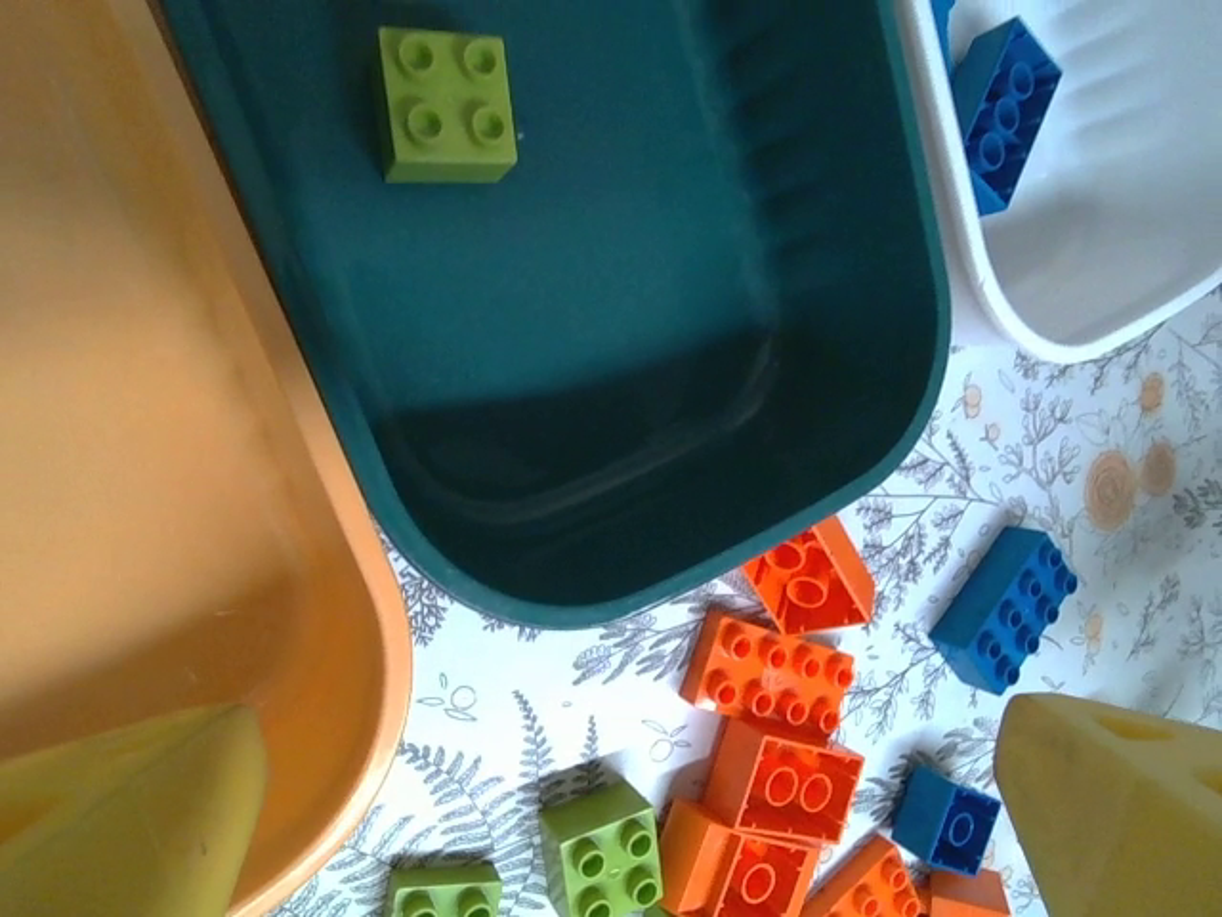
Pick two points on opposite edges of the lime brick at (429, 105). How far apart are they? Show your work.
True span: about 3.3 cm
Endpoints: (379, 105), (508, 105)
Apparent span = 508 - 379 = 129 px
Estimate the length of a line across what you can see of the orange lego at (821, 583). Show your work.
True span: about 3.6 cm
Endpoints: (769, 612), (862, 562)
Apparent span = sqrt((862 - 769)^2 + (612 - 562)^2) = 106 px
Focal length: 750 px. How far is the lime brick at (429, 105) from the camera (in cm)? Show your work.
Depth = focal length * true span / apparent span = 750 * 3.3 / 129 = 19.2 cm
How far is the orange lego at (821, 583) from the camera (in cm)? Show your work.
Depth = focal length * true span / apparent span = 750 * 3.6 / 106 = 25.5 cm
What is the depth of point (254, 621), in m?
0.19
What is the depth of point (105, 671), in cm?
17.7
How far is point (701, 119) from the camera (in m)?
0.24
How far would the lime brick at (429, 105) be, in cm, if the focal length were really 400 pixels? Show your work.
Depth = focal length * true span / apparent span = 400 * 3.3 / 129 = 10.2 cm
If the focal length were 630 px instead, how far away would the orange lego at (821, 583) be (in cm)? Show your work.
Depth = focal length * true span / apparent span = 630 * 3.6 / 106 = 21.4 cm
